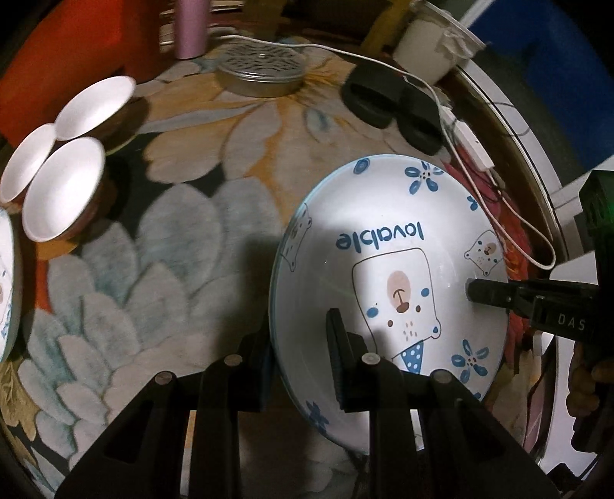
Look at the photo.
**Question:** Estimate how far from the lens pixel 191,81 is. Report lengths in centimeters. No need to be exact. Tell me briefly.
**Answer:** Seen from the camera, pixel 191,81 lies at a depth of 24 cm.

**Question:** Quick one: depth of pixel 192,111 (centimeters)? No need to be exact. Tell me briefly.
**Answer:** The depth of pixel 192,111 is 23 cm.

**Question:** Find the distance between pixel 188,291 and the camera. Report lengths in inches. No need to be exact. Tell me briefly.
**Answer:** In camera coordinates, pixel 188,291 has a depth of 7 in.

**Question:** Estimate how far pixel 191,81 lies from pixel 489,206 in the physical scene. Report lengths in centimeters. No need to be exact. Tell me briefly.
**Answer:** The vector from pixel 489,206 to pixel 191,81 has a length of 58 cm.

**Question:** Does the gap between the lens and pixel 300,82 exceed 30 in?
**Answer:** No

